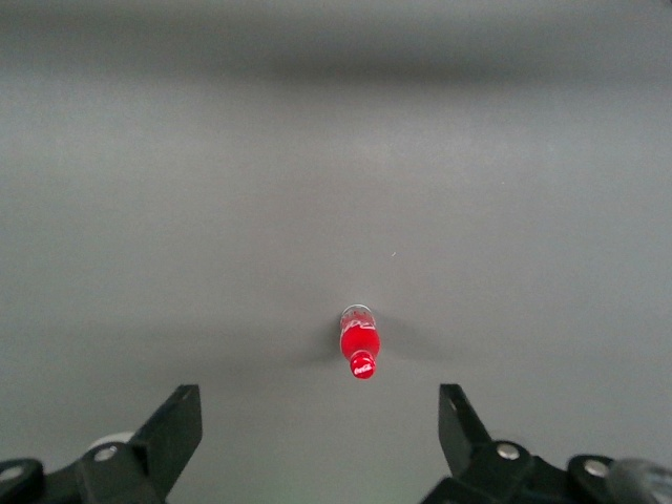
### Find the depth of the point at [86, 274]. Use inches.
25.0 inches from the camera.

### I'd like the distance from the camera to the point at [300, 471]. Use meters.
Roughly 0.687 meters from the viewpoint.

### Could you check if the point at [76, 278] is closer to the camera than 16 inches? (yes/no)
No

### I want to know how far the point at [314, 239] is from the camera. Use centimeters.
Its depth is about 62.7 centimeters.

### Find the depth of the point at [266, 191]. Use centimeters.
The depth is 61.6 centimeters.

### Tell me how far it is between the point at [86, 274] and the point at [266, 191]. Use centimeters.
Approximately 30.1 centimeters.

